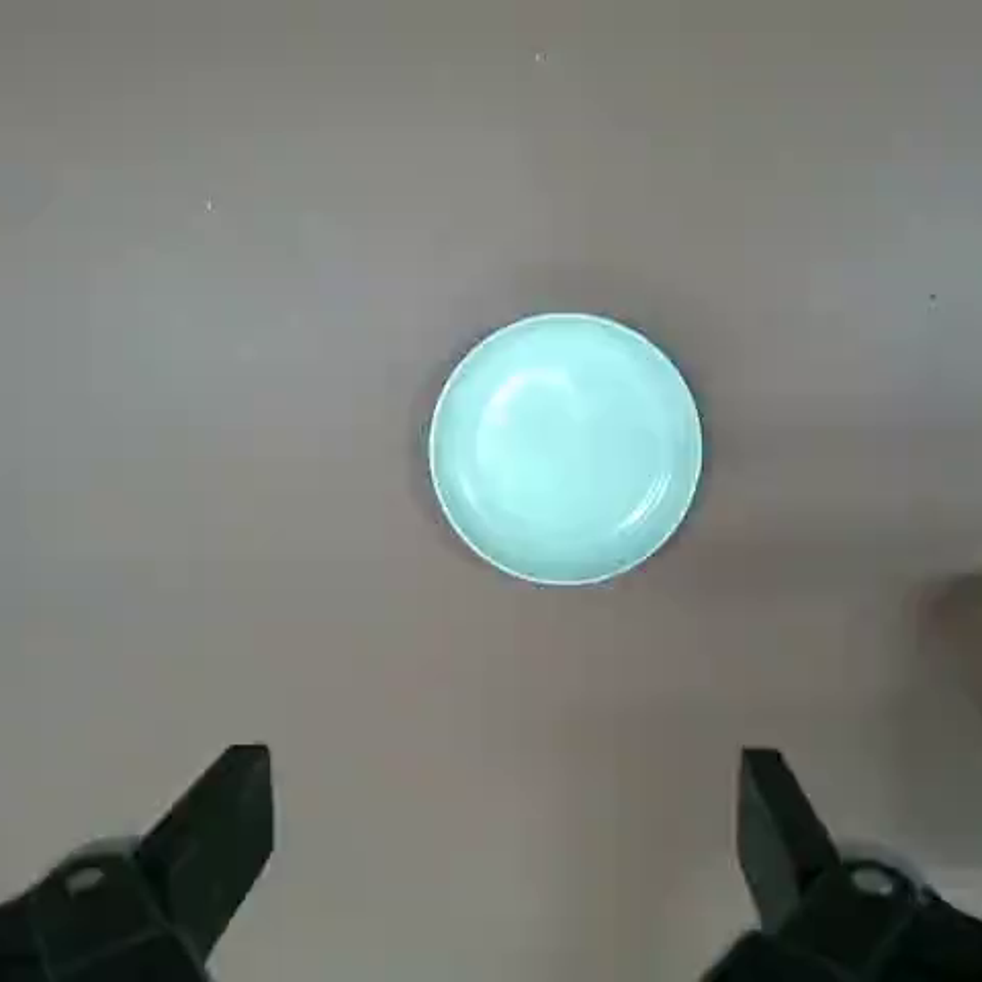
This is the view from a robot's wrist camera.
Question: I'm trying to aim at the small round pale green plate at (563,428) — tell me the sideways and up/down shift. Use millimetres. A rough figure will do. Positive means right and down.
Answer: [9, -50]

Question: Give the along-axis distance from the fingertip plane to the small round pale green plate. Use millimetres. A rough figure will do.
Answer: 444

